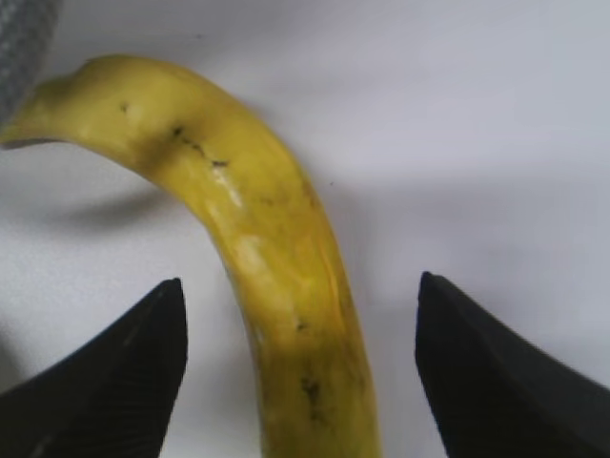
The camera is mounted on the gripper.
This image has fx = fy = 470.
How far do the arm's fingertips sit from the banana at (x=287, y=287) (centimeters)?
0.9 centimeters

